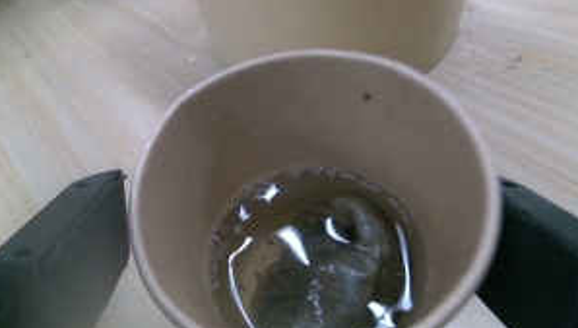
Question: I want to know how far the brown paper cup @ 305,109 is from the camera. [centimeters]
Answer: Looks like 11.9 cm.

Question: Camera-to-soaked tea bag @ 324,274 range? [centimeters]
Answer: Estimated at 10.4 cm.

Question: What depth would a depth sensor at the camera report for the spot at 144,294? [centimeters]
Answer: Around 16.0 cm.

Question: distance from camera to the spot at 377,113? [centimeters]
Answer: 11.3 cm, roughly.

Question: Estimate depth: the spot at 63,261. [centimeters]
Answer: 6.5 cm from the camera.

